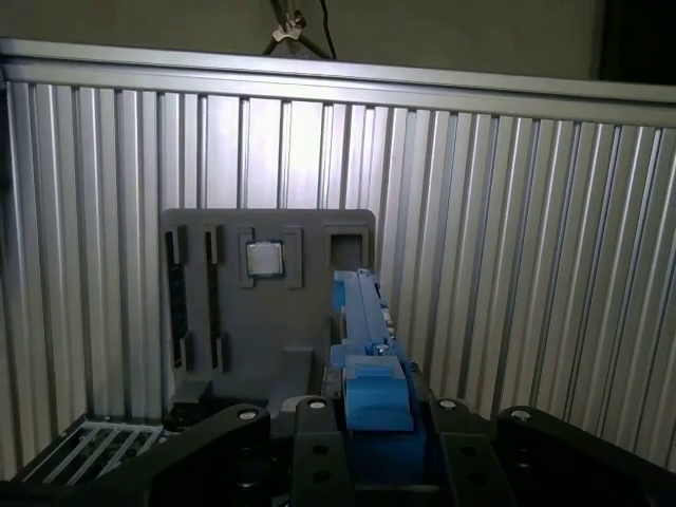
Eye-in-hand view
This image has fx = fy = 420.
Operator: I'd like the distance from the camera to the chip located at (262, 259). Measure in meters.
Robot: Estimated at 0.397 meters.
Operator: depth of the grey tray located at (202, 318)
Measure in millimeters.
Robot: That's 413 millimeters.
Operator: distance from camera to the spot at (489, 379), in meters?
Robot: Approximately 0.440 meters.
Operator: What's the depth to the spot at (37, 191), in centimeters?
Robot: Roughly 40.2 centimeters from the viewpoint.
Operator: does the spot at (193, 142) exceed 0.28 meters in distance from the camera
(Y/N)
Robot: Y
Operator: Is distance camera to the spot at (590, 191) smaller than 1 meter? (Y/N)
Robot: Y
